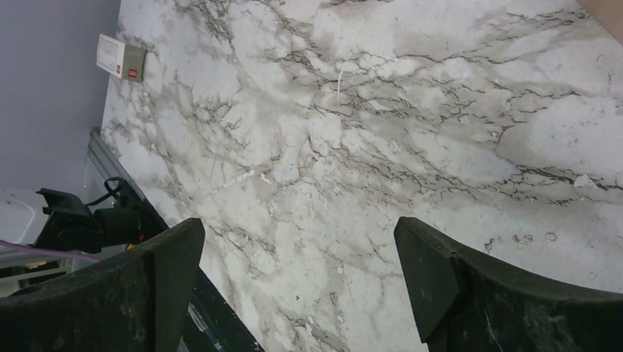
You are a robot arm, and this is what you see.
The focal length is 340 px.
Relative to the camera, the surface at 460,238 sits at a depth of 237 mm.
Relative to the camera, the surface at 621,54 sits at a depth of 180 mm.
Relative to the camera, the surface at 380,187 sits at a depth of 278 mm.
Relative to the camera, the surface at 540,105 sits at a depth of 204 mm.
Relative to the camera, the surface at 537,142 sits at a depth of 206 mm.
Relative to the camera, the surface at 606,247 sits at a depth of 185 mm.
